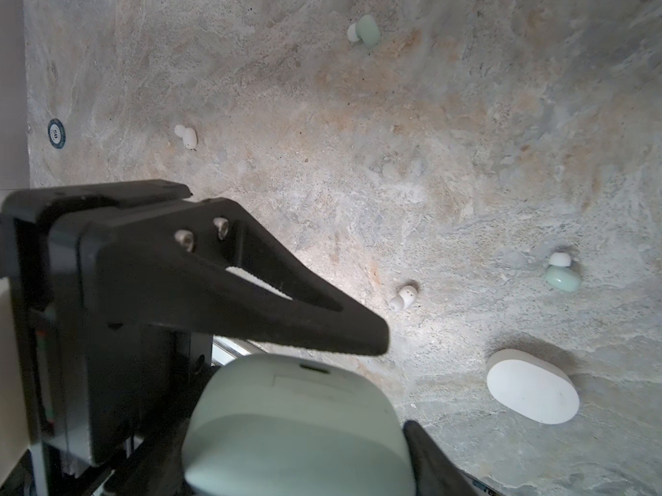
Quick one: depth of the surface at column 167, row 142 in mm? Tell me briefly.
I'd estimate 375 millimetres.
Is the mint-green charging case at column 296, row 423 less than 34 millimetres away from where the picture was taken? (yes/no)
no
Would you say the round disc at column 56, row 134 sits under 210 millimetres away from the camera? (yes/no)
no
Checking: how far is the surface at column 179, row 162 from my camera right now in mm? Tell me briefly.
I'd say 374 millimetres.
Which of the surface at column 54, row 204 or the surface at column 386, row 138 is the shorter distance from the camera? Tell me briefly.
The surface at column 54, row 204 is nearer.
